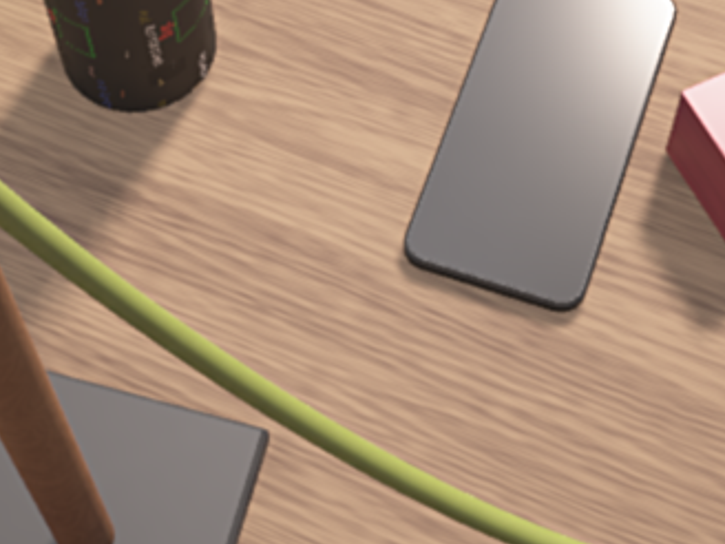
- What distance is the phone at (542,136) from the camera at? Round it.
- 28 inches
- Say the depth of the point at (405,235). Round it.
- 28 inches
- How far is the point at (586,160) from me, looking through this camera? Round it.
- 28 inches
